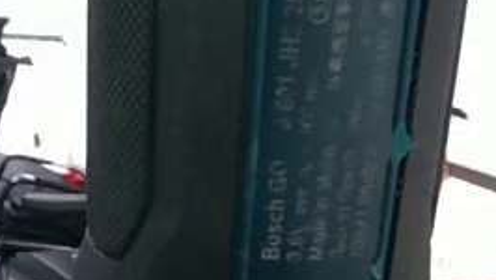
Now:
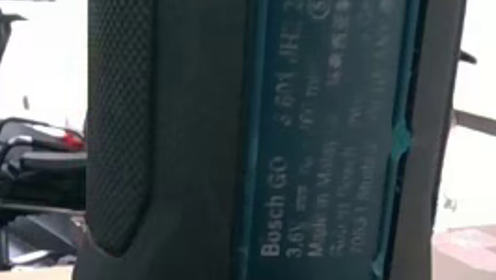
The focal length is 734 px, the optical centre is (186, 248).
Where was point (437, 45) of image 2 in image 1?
on the gripper
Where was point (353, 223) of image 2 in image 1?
on the gripper
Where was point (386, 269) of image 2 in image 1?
on the gripper
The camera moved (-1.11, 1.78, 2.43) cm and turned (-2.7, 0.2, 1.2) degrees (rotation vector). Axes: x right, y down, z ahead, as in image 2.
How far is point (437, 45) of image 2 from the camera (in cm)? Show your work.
Match in image 1: it moves with the camera, so can't triangulate
Depth ≈ 6.0 cm
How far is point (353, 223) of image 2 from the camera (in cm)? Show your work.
Match in image 1: it moves with the camera, so can't triangulate
Depth ≈ 6.1 cm
